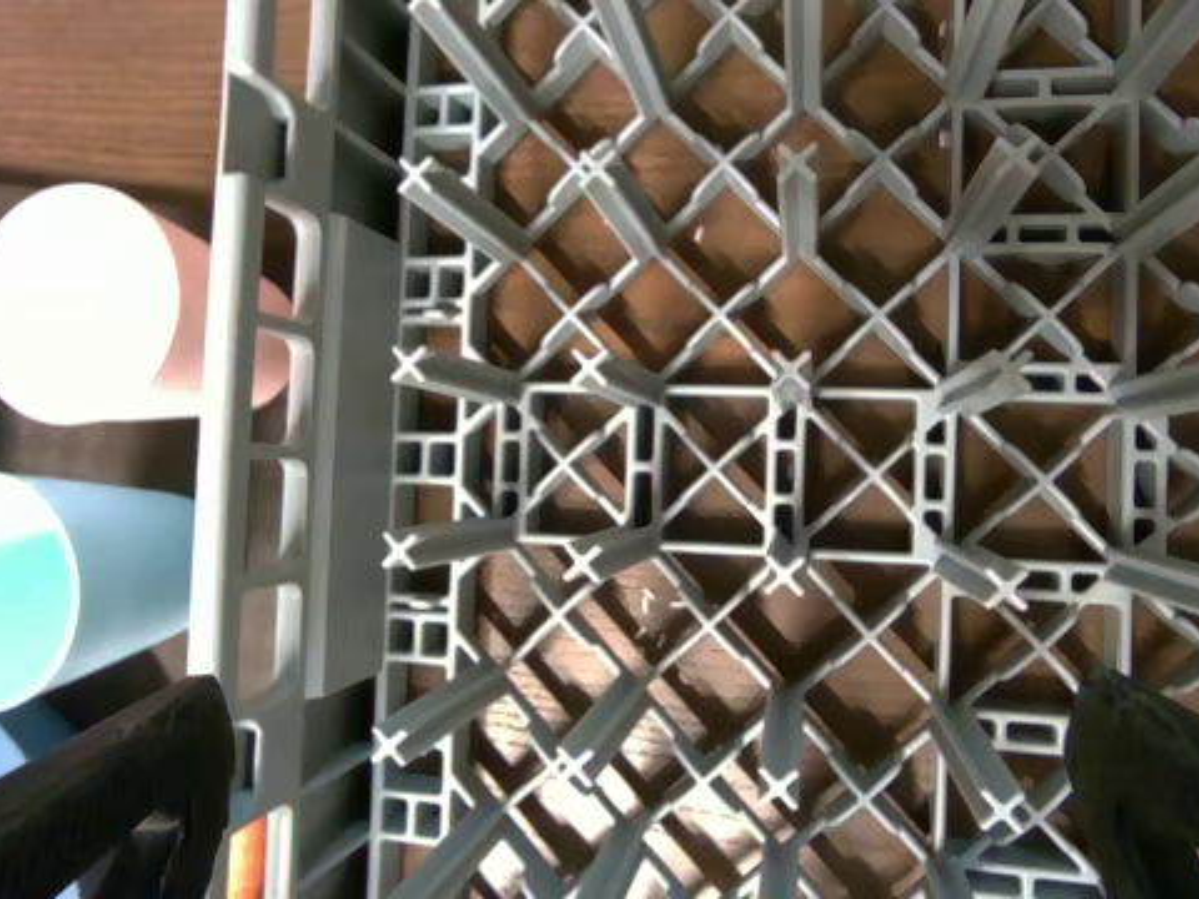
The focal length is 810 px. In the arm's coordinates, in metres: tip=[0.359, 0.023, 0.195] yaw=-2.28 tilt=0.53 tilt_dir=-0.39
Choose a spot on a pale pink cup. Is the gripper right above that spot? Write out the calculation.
Pale pink cup: at (91, 278)
Spot straight below the gripper: (756, 584)
Error right in the image ≈ -0.205 m
Error up in the image ≈ 0.097 m
Image right, in the arm's axes = (cos(yaw), sin(yaw)) = (cos(-2.28), sin(-2.28)) = (-0.651, -0.759)
Image up, in the arm's axes = (-sin(yaw), cos(yaw)) = (0.759, -0.651)
Move = error right × image right + error up × image up = -0.205 × (-0.651, -0.759) + 0.097 × (0.759, -0.651) = (0.207, 0.092) m
Goal = tip + move = (0.359, 0.023) + (0.207, 0.092) = (0.566, 0.115) m
Distance to move = √(0.207² + 0.092²) = 0.227 m
Lined up (within 0.02 m)? 0.227 ≥ 0.02, so no
